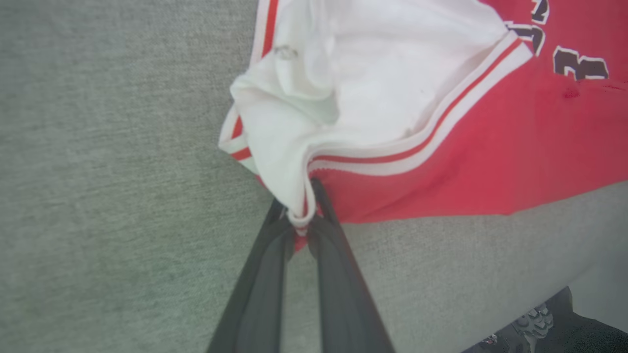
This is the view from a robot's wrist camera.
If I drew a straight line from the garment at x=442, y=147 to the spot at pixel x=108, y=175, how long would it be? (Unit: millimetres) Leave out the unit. 149
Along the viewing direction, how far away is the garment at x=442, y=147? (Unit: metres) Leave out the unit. 0.119
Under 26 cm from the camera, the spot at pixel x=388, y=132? Yep
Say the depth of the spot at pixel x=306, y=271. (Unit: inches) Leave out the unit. 4.7
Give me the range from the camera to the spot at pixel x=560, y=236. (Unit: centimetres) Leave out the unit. 18.2
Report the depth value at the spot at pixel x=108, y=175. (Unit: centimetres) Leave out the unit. 9.4
